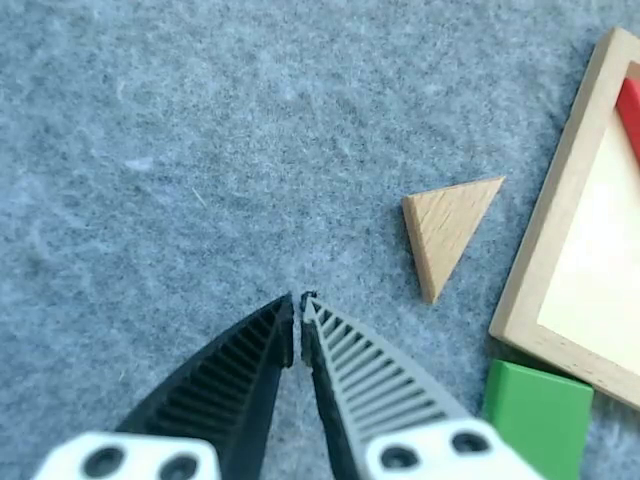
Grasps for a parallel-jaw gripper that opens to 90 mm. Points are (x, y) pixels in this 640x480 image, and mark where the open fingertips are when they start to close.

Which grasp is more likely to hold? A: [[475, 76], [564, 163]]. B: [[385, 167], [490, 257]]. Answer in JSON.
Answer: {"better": "B", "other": "misses"}

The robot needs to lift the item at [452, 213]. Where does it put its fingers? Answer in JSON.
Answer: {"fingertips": [[371, 181], [489, 259]]}

